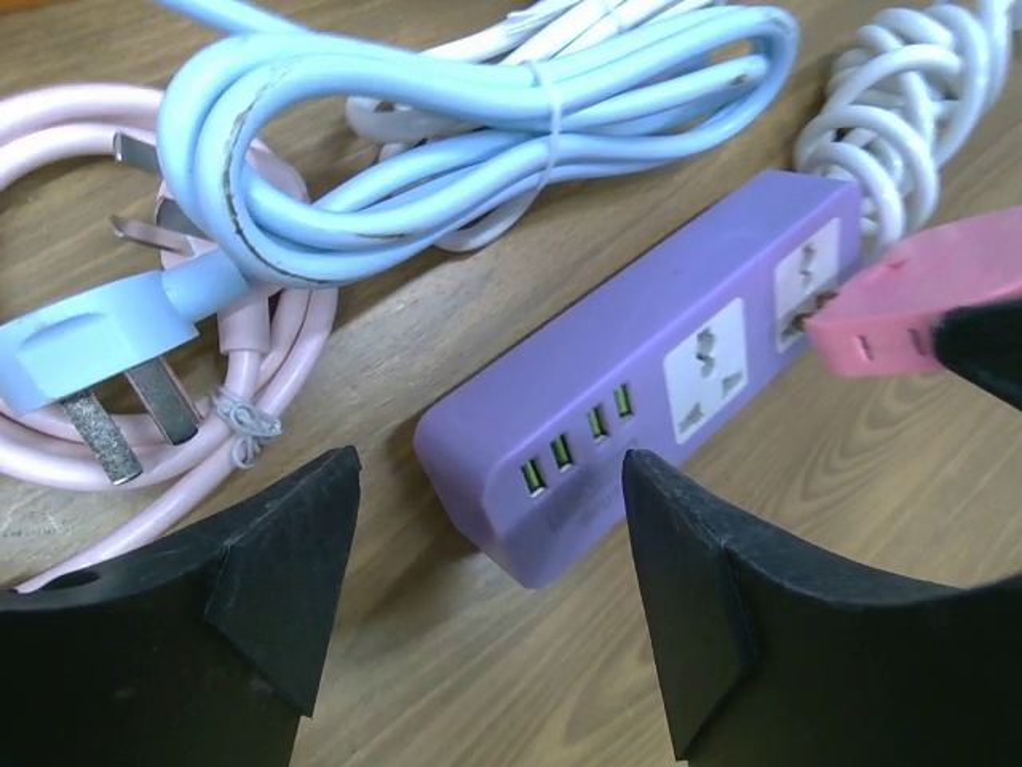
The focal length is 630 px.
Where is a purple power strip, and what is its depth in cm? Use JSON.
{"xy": [679, 339], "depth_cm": 16.5}
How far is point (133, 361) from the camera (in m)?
0.115
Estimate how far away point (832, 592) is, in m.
0.064
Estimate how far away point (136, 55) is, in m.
0.161
